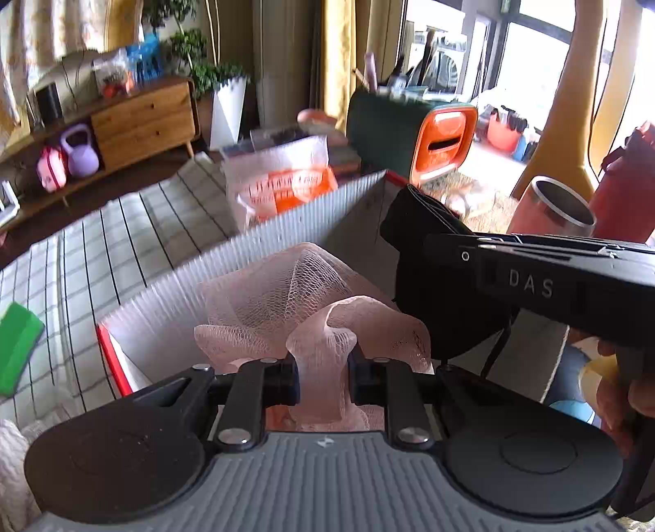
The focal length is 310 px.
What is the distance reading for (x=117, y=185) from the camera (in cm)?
125.5

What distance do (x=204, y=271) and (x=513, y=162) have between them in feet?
7.73

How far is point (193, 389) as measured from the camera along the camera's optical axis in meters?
0.07

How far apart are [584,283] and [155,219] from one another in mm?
434

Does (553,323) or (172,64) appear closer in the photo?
(553,323)

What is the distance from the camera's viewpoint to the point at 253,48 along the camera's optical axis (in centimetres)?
127.8

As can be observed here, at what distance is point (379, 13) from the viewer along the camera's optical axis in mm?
1040

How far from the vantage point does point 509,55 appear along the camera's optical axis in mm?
1731

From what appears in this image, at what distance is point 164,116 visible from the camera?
1134 millimetres

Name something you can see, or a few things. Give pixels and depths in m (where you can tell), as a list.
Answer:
- open red cardboard box (262, 254)
- green sponge (16, 344)
- white-orange bag (283, 184): 0.299 m
- orange-green organizer (434, 139): 0.378 m
- pink mesh cloth (311, 303)
- black cloth (434, 282)

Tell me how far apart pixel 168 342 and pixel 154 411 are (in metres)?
0.15

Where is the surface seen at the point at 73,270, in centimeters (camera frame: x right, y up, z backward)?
(-32.7, 0.0, -29.9)

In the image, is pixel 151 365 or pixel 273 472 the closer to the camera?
pixel 273 472

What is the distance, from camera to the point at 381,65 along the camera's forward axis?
1.25 meters

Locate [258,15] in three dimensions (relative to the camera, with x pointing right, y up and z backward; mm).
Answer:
(-325, 1257, -1088)

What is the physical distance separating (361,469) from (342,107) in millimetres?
1560

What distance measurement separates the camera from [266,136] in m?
0.43

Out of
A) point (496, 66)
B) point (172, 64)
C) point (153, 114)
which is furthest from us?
point (496, 66)
